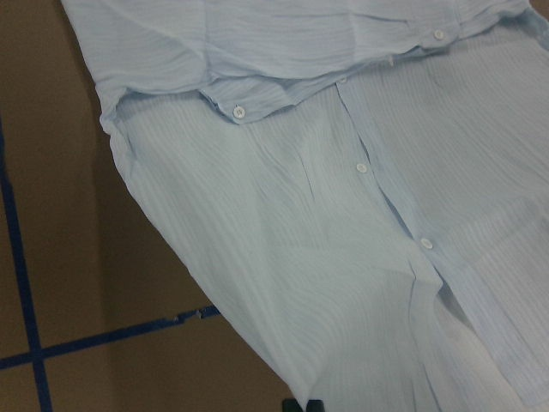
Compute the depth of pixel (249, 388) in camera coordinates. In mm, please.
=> 403 mm
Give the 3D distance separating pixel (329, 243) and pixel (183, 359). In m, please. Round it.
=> 0.19 m
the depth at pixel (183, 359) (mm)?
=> 394 mm
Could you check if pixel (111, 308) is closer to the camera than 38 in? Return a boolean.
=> True
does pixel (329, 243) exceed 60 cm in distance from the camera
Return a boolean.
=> False
